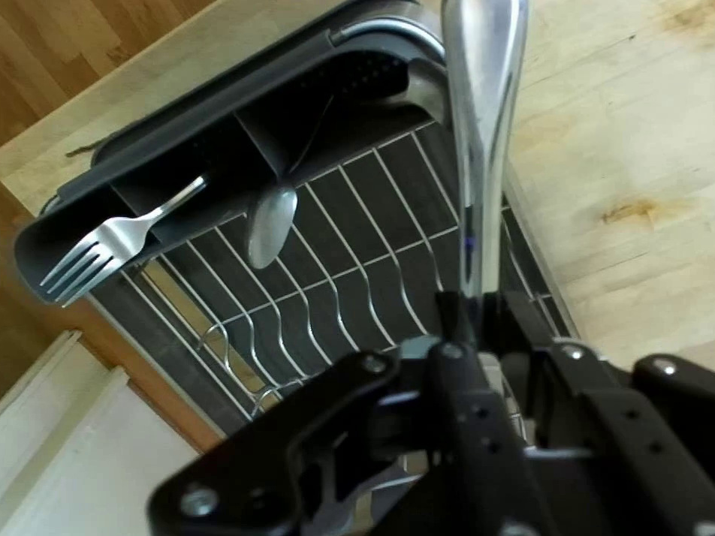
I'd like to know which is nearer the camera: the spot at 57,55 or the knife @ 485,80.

knife @ 485,80

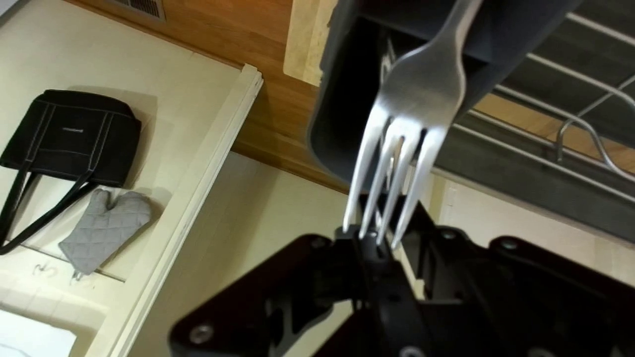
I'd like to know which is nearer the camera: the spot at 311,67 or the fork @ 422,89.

fork @ 422,89

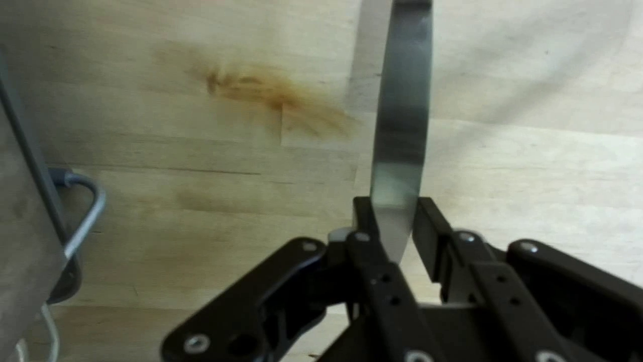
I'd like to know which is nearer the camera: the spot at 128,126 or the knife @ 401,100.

knife @ 401,100

